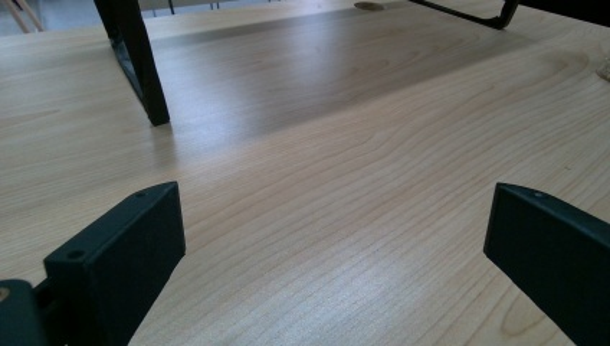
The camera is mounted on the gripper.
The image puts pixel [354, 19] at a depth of 21.6 inches.
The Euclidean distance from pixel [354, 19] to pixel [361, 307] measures 20.3 inches.
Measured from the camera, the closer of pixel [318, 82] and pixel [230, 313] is pixel [230, 313].
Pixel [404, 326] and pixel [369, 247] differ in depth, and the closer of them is pixel [404, 326].
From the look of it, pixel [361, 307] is 6.7 inches from the camera.
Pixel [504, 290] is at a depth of 7.0 inches.
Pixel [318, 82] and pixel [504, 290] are 10.7 inches apart.
